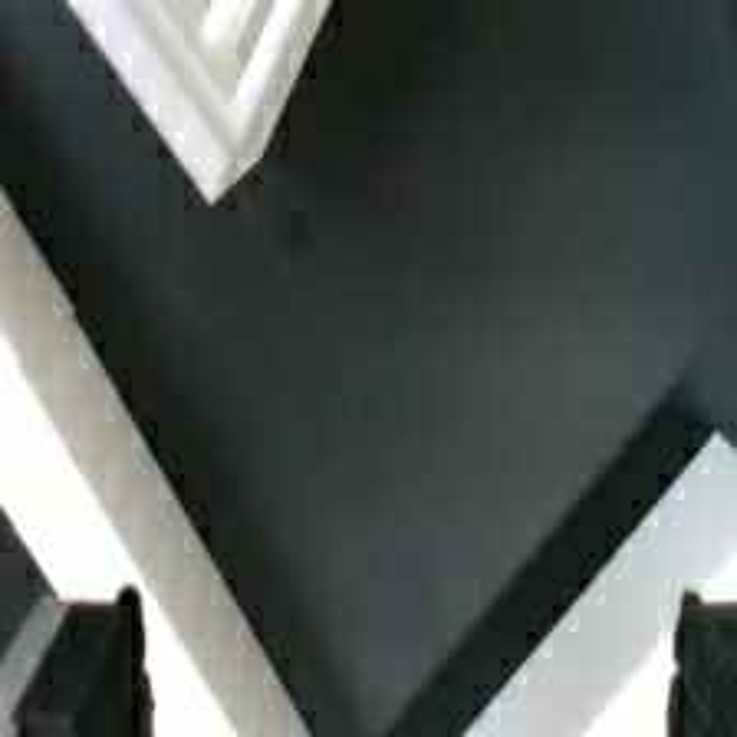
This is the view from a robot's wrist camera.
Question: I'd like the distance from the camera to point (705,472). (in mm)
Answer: About 176 mm

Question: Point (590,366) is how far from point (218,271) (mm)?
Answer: About 122 mm

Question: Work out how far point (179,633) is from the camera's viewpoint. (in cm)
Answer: About 15.1 cm

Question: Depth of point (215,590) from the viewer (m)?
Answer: About 0.171 m

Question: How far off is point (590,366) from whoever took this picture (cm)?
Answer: About 17.3 cm

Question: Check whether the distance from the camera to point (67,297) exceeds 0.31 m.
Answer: Nope

